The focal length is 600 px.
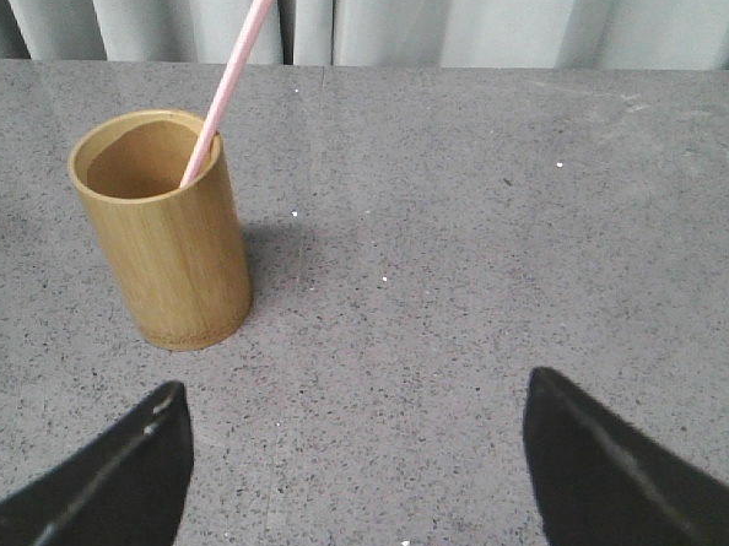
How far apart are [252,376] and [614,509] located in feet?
1.029

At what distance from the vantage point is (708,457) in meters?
0.348

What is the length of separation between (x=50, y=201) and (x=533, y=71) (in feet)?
1.568

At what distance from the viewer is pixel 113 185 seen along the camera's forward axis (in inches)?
13.57

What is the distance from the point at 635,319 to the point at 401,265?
0.529 feet

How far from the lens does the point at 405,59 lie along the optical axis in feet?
2.163

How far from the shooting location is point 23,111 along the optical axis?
1.862 ft

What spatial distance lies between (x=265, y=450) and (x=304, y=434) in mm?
24

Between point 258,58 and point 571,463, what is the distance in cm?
61.5

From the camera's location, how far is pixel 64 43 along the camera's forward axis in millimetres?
645

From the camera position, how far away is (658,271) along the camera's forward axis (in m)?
0.444

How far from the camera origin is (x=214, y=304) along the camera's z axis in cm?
36.4

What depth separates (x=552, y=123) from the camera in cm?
57.0

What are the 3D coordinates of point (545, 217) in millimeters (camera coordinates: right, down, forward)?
(143, -44, 482)

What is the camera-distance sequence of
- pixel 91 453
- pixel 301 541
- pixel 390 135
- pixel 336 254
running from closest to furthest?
pixel 91 453
pixel 301 541
pixel 336 254
pixel 390 135

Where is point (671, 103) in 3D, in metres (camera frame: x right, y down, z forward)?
(0.299, -0.165, 0.594)

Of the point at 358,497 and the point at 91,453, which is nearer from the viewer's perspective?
the point at 91,453

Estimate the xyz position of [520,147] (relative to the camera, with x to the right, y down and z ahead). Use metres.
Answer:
(0.140, -0.112, 0.543)

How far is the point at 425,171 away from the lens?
1.703ft

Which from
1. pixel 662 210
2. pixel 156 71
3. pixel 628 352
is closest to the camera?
pixel 628 352

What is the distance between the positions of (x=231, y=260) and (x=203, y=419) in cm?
9.4

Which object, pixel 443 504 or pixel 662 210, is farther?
pixel 662 210
